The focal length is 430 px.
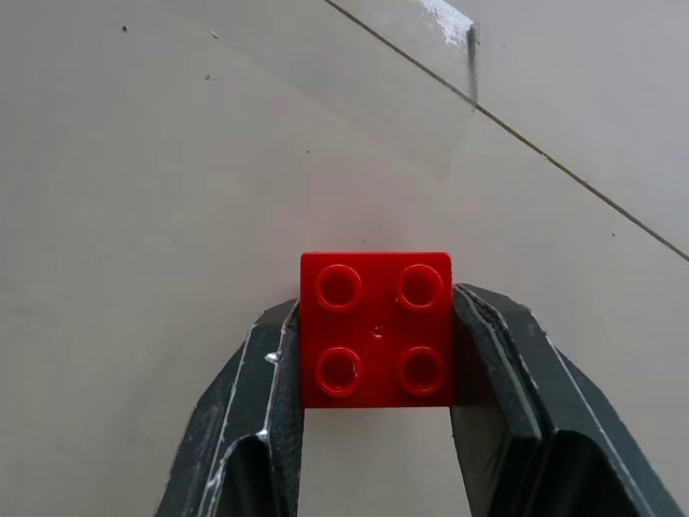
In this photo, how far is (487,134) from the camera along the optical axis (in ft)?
0.435

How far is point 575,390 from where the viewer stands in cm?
6.1

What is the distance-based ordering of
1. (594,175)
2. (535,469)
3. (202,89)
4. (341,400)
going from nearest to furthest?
(535,469), (341,400), (202,89), (594,175)

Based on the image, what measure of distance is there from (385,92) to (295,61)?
0.092 ft

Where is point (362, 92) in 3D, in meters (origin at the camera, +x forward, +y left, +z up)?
(0.126, -0.007, 0.049)

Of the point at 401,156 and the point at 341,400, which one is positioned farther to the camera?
the point at 401,156

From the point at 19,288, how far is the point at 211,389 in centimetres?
7.0

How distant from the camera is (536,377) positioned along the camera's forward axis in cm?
6.1

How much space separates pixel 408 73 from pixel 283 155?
0.048 m

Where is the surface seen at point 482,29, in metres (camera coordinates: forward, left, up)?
(0.137, -0.047, 0.075)

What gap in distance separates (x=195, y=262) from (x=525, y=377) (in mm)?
82

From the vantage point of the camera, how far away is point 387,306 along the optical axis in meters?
0.085

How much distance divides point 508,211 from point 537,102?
40mm

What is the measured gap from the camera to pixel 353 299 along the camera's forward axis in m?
0.084

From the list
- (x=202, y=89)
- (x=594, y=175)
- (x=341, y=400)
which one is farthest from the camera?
(x=594, y=175)

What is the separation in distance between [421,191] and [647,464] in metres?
0.085

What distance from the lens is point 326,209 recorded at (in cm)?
11.7

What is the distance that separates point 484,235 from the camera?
12.6 cm

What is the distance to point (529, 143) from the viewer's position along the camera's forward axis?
13.5 cm

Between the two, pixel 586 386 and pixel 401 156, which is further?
pixel 401 156

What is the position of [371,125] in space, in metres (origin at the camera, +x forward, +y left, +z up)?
(0.125, -0.010, 0.039)

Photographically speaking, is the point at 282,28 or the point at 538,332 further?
the point at 282,28

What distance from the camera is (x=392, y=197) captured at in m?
0.122
